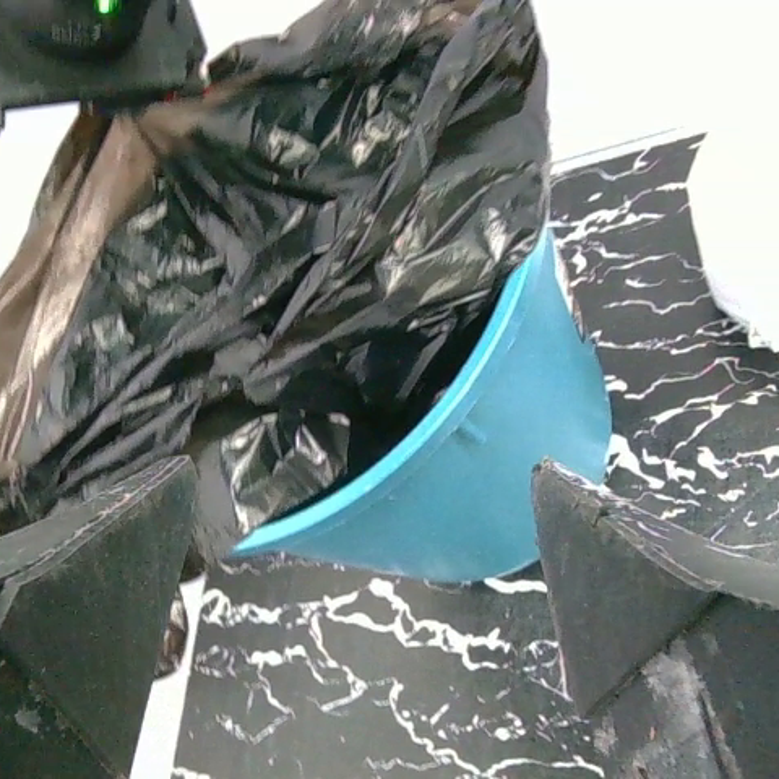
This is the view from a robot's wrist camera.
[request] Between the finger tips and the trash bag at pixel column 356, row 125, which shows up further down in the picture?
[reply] In the picture, the finger tips appear further down.
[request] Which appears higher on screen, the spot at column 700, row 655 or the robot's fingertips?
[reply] In the shot, the robot's fingertips appear higher than the spot at column 700, row 655.
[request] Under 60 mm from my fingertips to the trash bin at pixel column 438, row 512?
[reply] Nope
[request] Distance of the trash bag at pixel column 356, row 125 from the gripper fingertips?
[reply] The trash bag at pixel column 356, row 125 is 16.4 cm away.
